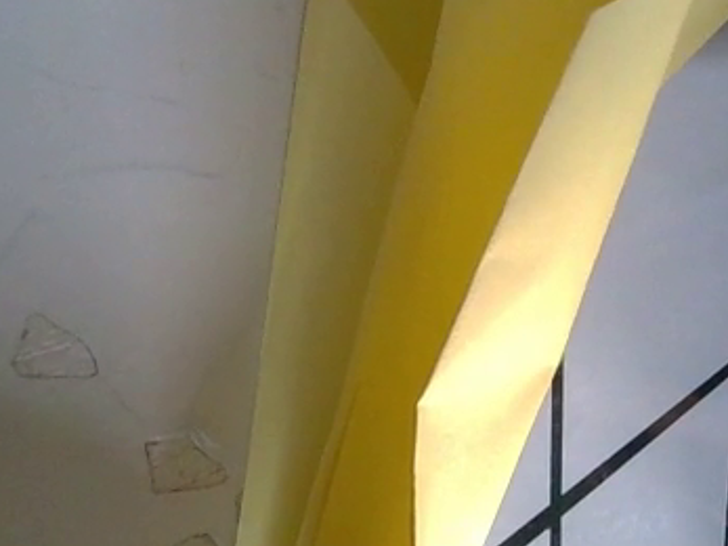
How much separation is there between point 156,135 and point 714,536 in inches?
7.71

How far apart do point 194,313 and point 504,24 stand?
39mm

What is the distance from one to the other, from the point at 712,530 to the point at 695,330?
0.212 ft

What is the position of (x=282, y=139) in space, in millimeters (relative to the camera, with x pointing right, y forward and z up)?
(-8, 84, 13)

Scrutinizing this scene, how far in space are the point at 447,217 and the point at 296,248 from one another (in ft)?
0.06

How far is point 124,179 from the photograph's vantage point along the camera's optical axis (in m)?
0.07

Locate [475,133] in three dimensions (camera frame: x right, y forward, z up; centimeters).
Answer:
(1.0, 7.7, 1.3)

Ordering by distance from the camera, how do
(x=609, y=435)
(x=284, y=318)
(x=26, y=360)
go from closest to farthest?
(x=26, y=360) < (x=284, y=318) < (x=609, y=435)

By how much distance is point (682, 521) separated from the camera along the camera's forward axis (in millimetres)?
191

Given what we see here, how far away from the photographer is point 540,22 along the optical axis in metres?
0.07

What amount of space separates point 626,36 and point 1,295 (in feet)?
0.18

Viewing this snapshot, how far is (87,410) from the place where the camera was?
0.229 ft

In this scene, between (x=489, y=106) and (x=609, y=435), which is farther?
(x=609, y=435)

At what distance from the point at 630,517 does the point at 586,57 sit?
12.2 cm

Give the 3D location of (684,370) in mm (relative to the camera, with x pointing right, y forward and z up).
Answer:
(72, 181, -22)

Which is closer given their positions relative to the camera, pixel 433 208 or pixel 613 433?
pixel 433 208

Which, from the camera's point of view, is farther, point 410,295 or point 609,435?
point 609,435

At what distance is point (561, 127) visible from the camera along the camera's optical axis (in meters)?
0.07

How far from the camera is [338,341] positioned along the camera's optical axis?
9.3 centimetres

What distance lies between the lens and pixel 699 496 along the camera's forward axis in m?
0.20

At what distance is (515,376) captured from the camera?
87mm

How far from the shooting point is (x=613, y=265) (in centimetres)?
14.7

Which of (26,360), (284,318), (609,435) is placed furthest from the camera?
(609,435)
